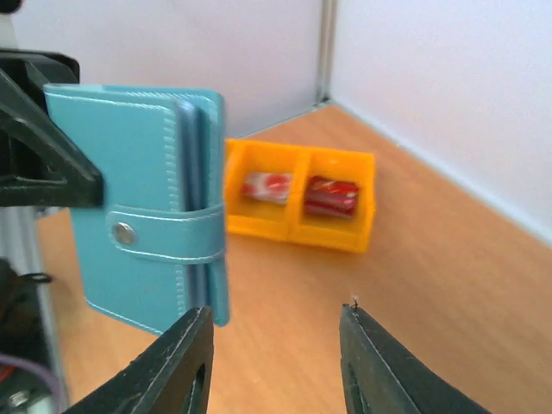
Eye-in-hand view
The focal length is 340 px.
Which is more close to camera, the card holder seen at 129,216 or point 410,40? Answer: The card holder seen at 129,216.
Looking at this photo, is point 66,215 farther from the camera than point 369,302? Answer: Yep.
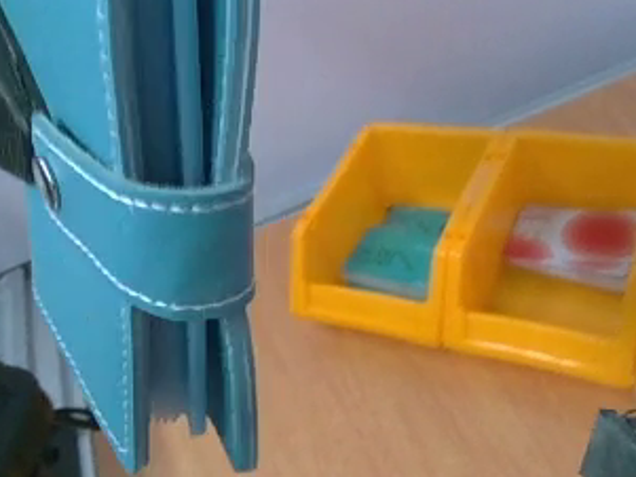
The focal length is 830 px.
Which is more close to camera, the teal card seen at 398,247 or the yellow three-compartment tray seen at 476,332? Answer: The yellow three-compartment tray.
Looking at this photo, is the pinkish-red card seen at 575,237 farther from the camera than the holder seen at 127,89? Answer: Yep.
